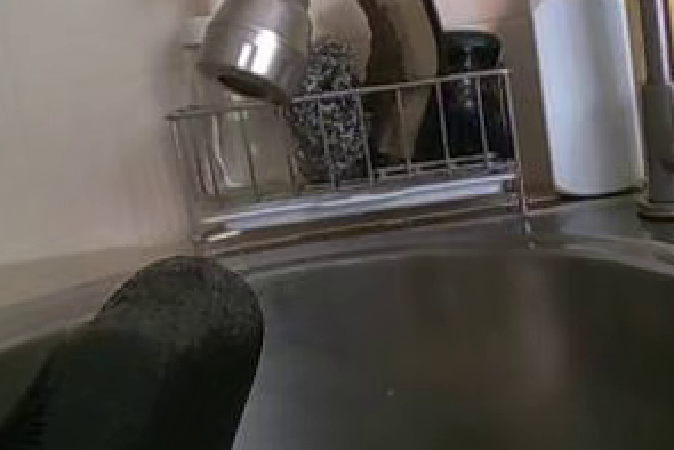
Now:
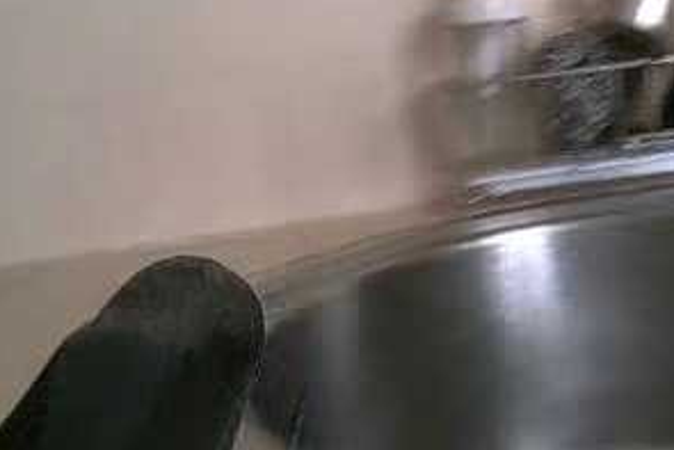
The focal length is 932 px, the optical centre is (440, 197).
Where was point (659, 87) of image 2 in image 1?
[413, 114]
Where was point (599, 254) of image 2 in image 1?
[335, 302]
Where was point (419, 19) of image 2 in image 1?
[169, 37]
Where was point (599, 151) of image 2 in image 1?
[354, 184]
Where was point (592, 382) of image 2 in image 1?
[325, 444]
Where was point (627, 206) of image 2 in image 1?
[370, 248]
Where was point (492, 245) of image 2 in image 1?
hidden
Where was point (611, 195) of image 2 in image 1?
[359, 234]
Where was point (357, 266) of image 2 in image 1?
[44, 321]
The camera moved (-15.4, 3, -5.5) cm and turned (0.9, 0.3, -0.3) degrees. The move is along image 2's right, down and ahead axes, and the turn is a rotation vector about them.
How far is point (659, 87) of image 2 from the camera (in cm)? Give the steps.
Same point in image 1: (413, 114)
Lens distortion: small
Corrected for the turn = (413, 114) rotated by (-0.9, -0.3, 0.3) degrees = (409, 129)
Disparity in x = 409 - 659 = -250 px
Pixels from centre = 409 - 440 = -31 px
Depth = (focal length * move right - pixels from centre * move ahead) / disparity = (932 * (-15.4) - (-31) * (-5.5)) / (-250) = (-14352.8 - 170.5) / (-250) = -14523.3 / (-250) = 58.1 cm
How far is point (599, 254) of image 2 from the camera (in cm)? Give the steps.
Same point in image 1: (335, 302)
Lens distortion: small
Corrected for the turn = (335, 302) rotated by (-0.9, -0.3, 0.3) degrees = (329, 316)
Disparity in x = 329 - 599 = -270 px
Pixels from centre = 329 - 440 = -111 px
Depth = (focal length * move right - pixels from centre * move ahead) / disparity = (932 * (-15.4) - (-111) * (-5.5)) / (-270) = (-14352.8 - 610.5) / (-270) = -14963.3 / (-270) = 55.4 cm
